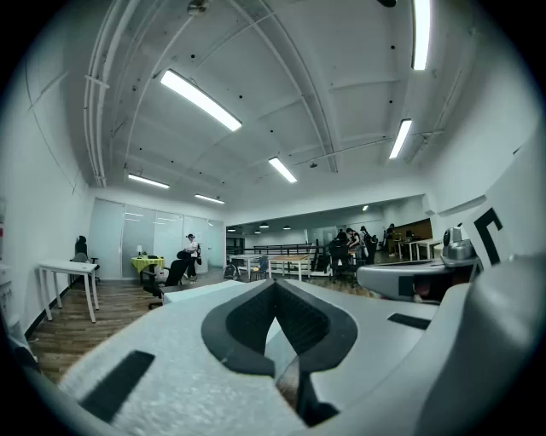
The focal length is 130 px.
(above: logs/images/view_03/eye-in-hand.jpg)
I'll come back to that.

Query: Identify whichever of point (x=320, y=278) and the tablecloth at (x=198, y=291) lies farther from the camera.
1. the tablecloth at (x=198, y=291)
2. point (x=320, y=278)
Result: 2.
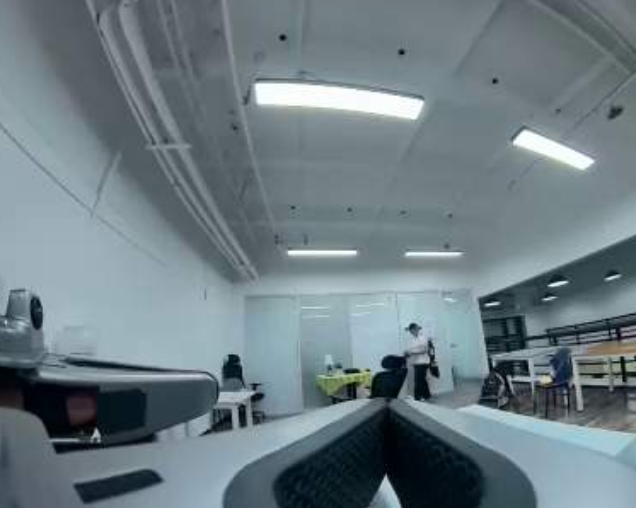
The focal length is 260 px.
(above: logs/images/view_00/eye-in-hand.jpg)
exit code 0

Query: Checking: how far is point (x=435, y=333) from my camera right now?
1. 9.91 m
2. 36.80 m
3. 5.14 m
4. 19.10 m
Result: 3.
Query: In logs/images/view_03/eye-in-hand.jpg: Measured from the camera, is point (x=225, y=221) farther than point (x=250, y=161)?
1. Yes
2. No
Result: 1.
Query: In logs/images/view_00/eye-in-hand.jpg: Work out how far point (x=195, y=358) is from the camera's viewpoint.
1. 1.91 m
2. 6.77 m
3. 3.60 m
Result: 3.
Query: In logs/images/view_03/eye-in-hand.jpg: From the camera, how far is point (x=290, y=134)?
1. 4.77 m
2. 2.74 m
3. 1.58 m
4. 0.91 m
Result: 2.
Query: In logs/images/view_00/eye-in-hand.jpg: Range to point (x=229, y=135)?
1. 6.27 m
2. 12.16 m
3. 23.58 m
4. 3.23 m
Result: 4.
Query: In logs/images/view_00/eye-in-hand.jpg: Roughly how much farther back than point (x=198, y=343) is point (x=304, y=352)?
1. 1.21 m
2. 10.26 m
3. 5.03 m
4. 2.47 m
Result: 1.
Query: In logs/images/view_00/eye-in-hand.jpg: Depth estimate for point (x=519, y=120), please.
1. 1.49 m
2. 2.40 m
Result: 2.
